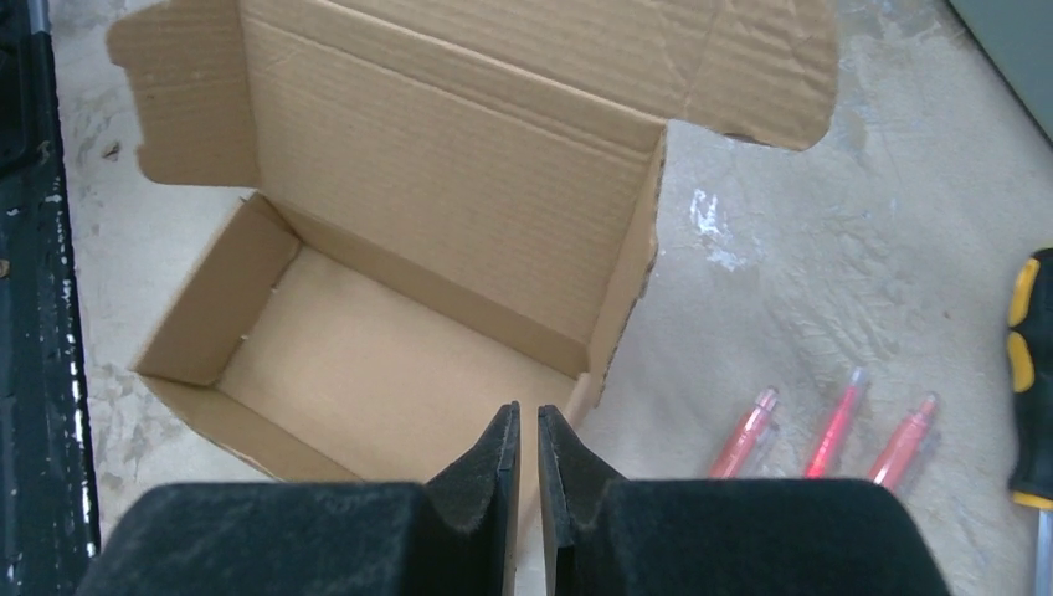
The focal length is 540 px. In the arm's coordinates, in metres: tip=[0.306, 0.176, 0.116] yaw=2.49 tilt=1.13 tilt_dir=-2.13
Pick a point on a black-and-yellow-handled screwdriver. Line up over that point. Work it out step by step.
Black-and-yellow-handled screwdriver: pixel (1028, 342)
Where the gripper would land: (576, 431)
Gap right in the picture: about 0.176 m
Gap up in the picture: about 0.028 m
Picture right, in the arm's axes = (cos(yaw), sin(yaw)) = (cos(2.49), sin(2.49)) = (-0.795, 0.606)
Picture up, in the arm's axes = (-sin(yaw), cos(yaw)) = (-0.606, -0.795)
Move = gap right * picture right + gap up * picture up = 0.176 * (-0.795, 0.606) + 0.028 * (-0.606, -0.795) = (-0.157, 0.084) m
Goal = tip + move = (0.306, 0.176) + (-0.157, 0.084) = (0.149, 0.260) m
Distance to move = sqrt((-0.157)^2 + 0.084^2) = 0.178 m
Lined up already (within 0.02 m)? 0.178 >= 0.02, so no
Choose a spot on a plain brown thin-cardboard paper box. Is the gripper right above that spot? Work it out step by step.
Plain brown thin-cardboard paper box: pixel (411, 292)
Where the gripper would land: (576, 431)
Gap right in the picture: about -0.079 m
Gap up in the picture: about 0.068 m
Picture right, in the arm's axes = (cos(yaw), sin(yaw)) = (cos(2.49), sin(2.49)) = (-0.795, 0.606)
Picture up, in the arm's axes = (-sin(yaw), cos(yaw)) = (-0.606, -0.795)
Move = gap right * picture right + gap up * picture up = -0.079 * (-0.795, 0.606) + 0.068 * (-0.606, -0.795) = (0.022, -0.102) m
Goal = tip + move = (0.306, 0.176) + (0.022, -0.102) = (0.328, 0.074) m
Distance to move = sqrt(0.022^2 + (-0.102)^2) = 0.104 m
Lined up (within 0.02 m)? 0.104 >= 0.02, so no
